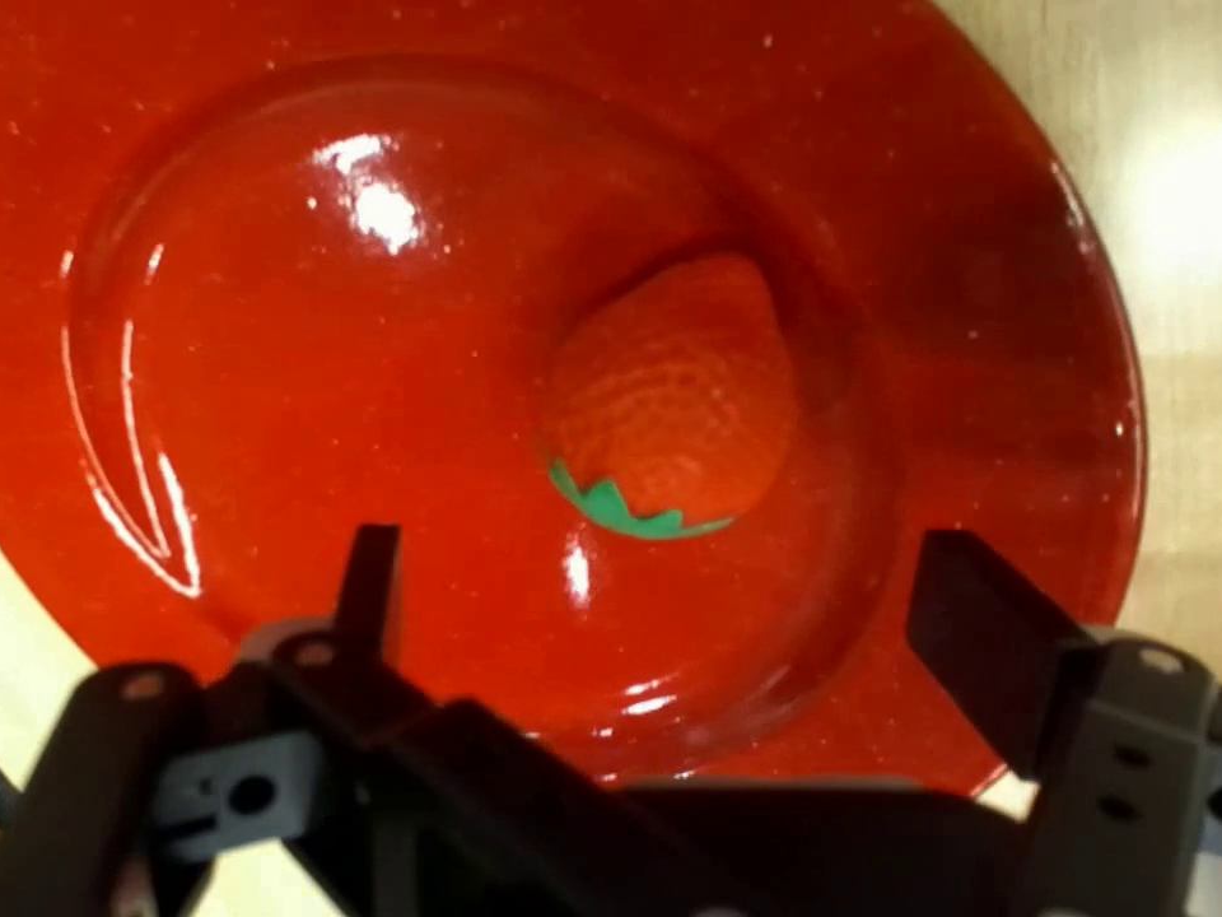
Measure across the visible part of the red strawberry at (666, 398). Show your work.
Actual size: about 4.7 cm
Edge pixels: (641, 282), (696, 535)
Size in pixels = sqrt((696 - 641)^2 + (535 - 282)^2) = 259 px
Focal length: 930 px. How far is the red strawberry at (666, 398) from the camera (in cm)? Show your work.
Depth = focal length * actual size / size in pixels = 930 * 4.7 / 259 = 16.9 cm
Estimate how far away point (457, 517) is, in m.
0.23
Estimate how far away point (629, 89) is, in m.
0.15
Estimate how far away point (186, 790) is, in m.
0.10
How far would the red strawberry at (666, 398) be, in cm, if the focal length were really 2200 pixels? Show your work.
Depth = focal length * actual size / size in pixels = 2200 * 4.7 / 259 = 39.9 cm
